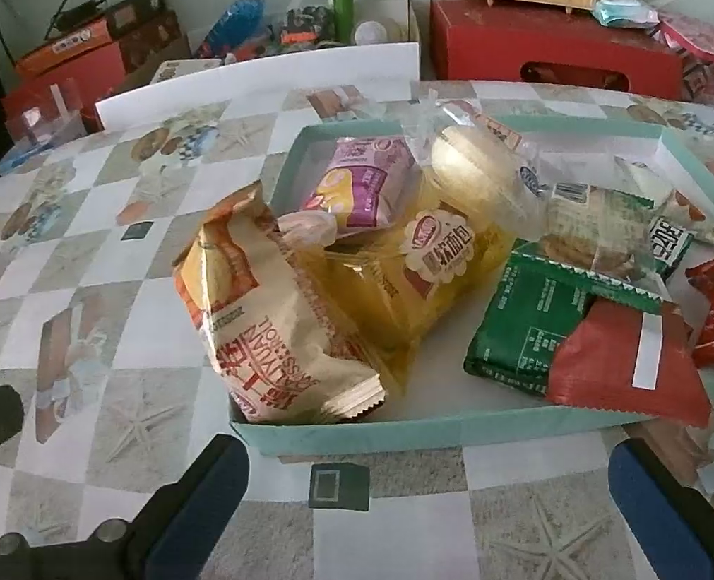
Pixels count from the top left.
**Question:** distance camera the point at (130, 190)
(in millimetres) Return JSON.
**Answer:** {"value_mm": 343}

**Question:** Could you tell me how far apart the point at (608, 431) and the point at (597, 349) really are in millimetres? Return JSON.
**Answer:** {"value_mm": 52}

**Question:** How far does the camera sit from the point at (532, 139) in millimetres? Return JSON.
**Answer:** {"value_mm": 299}

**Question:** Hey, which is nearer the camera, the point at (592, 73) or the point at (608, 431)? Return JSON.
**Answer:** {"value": "point at (608, 431)"}

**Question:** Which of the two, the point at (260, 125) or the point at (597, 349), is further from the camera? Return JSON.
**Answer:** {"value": "point at (260, 125)"}

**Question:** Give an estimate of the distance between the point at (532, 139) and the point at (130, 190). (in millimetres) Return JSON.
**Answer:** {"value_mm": 338}

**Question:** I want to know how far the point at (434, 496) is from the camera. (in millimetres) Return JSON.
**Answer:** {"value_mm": 153}

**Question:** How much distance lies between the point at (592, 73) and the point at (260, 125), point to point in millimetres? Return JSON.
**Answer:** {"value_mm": 407}

